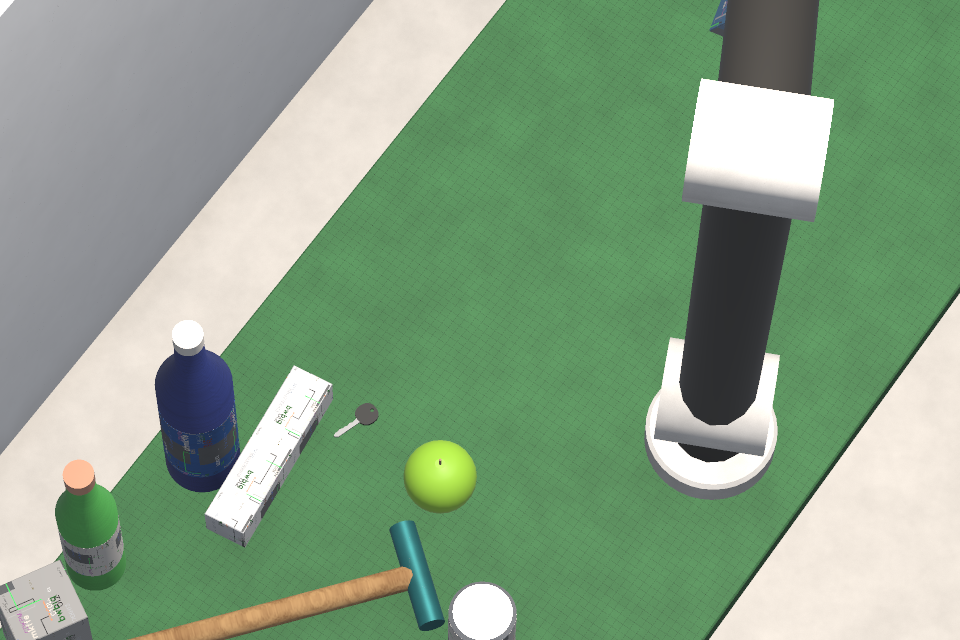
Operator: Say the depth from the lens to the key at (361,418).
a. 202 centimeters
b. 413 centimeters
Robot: b. 413 centimeters
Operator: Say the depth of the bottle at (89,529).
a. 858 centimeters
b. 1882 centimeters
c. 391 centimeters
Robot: c. 391 centimeters
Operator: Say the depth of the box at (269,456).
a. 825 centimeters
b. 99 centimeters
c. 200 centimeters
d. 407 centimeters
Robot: d. 407 centimeters
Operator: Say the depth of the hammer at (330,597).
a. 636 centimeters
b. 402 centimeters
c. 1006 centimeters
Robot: b. 402 centimeters
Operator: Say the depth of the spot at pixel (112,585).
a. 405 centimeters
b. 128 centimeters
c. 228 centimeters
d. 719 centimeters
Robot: a. 405 centimeters
